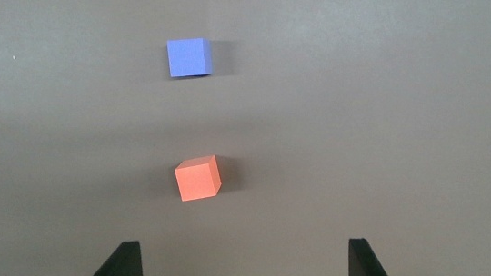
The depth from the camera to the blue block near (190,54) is 22.9 in.
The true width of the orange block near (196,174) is 2.9 in.
